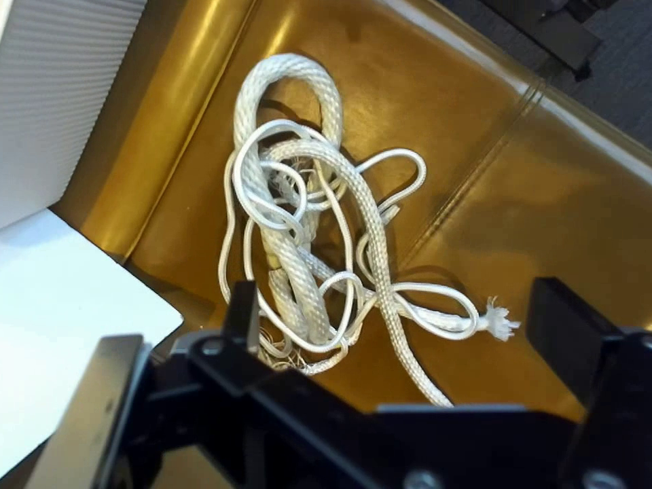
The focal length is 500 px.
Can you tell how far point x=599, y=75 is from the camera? 117.5 cm
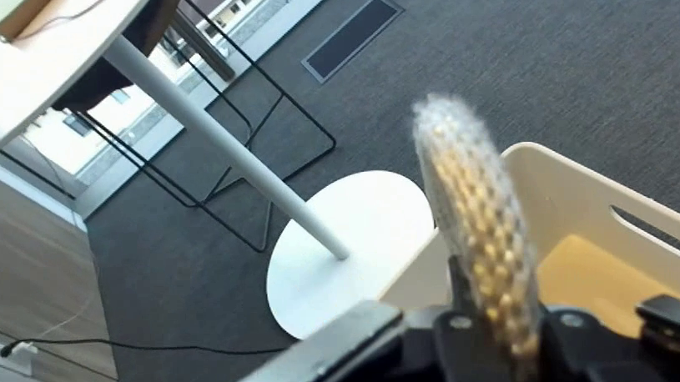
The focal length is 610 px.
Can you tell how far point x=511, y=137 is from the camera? 201.4 cm
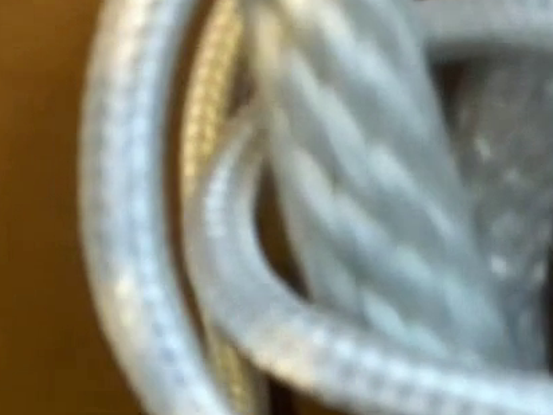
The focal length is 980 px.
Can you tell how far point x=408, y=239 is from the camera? 9.4 cm
